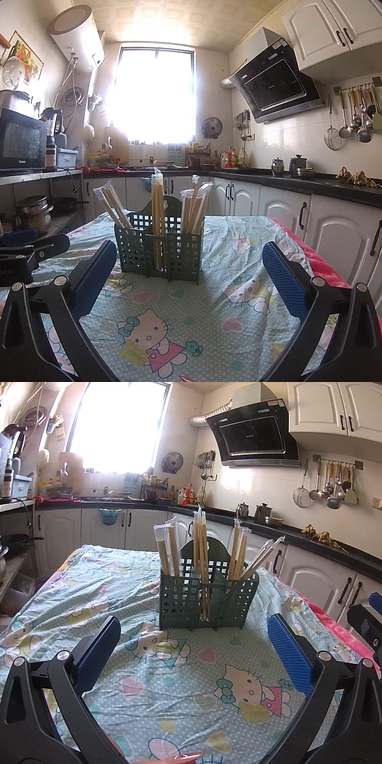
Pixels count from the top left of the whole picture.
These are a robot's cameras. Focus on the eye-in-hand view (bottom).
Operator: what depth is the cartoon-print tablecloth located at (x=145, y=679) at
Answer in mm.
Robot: 210 millimeters.
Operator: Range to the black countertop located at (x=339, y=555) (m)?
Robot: 0.579 meters.
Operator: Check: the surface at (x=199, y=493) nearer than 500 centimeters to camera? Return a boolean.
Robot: True
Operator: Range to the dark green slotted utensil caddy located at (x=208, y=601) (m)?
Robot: 0.321 meters.
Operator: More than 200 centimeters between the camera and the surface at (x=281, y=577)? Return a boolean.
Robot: False
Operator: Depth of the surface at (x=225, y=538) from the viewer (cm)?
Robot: 116.2 centimeters.
